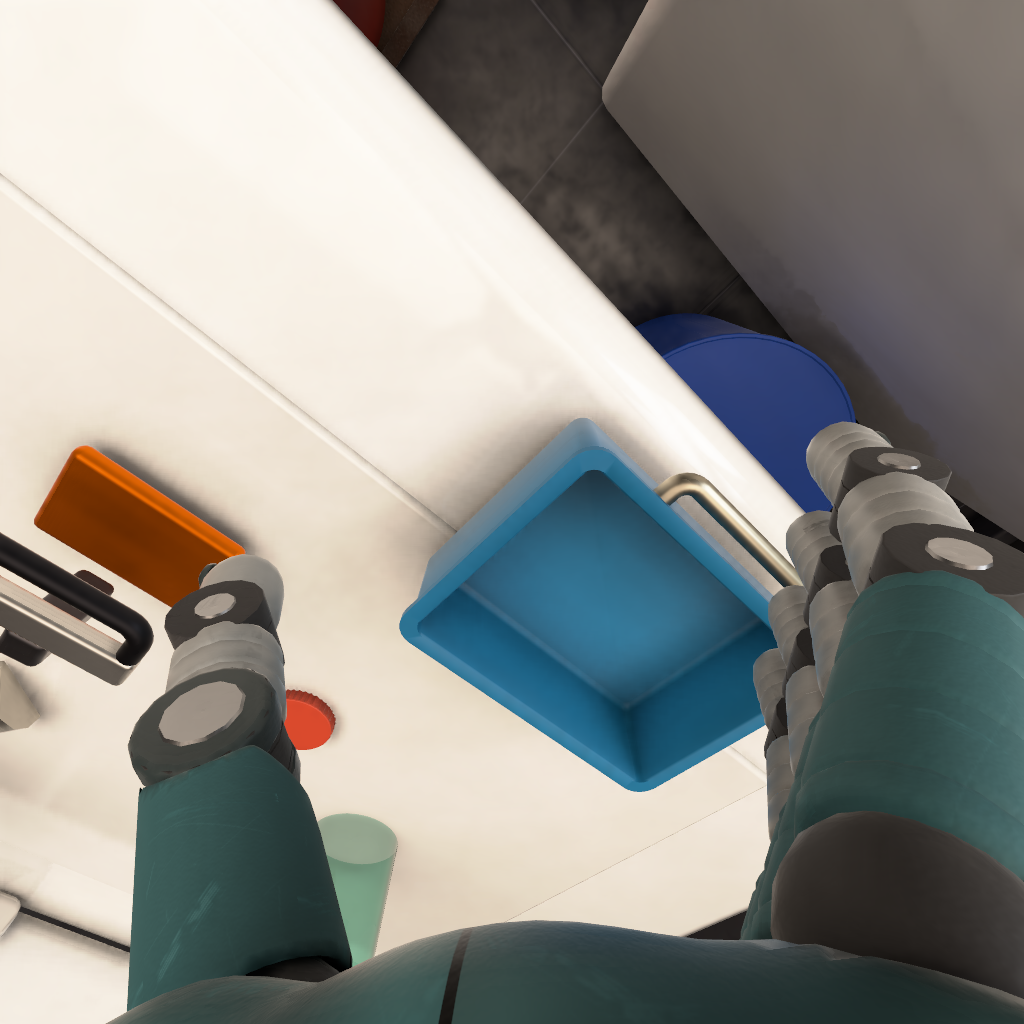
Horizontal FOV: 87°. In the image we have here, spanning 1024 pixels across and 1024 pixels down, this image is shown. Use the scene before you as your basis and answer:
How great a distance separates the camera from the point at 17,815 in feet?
1.521

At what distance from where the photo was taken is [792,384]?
2.725 ft

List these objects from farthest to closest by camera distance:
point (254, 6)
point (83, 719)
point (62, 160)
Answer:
point (83, 719)
point (62, 160)
point (254, 6)

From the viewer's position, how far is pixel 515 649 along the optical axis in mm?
320

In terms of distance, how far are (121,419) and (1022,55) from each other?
488mm

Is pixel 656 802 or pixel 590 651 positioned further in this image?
pixel 656 802

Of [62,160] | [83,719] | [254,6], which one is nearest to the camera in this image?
[254,6]

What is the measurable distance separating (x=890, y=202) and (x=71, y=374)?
1.941ft

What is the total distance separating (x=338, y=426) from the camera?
0.291m

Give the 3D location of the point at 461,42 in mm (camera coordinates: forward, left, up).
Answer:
(891, 84, 785)

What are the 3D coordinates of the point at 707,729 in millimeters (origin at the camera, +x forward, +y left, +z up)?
(308, -113, -126)

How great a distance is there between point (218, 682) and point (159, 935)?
40mm

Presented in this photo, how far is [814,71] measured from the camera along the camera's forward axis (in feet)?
1.282

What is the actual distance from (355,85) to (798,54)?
14.05 inches

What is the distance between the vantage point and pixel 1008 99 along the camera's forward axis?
0.280m

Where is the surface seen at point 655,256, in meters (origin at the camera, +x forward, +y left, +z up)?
(1.036, -0.279, 0.497)

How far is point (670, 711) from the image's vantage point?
13.26 inches

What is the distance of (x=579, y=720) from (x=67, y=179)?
0.372 meters

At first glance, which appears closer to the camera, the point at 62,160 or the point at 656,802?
the point at 62,160

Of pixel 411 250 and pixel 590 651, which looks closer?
pixel 411 250

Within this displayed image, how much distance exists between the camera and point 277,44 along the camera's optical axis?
0.711 feet

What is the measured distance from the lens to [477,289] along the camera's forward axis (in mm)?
256

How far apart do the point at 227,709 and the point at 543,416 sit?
221mm
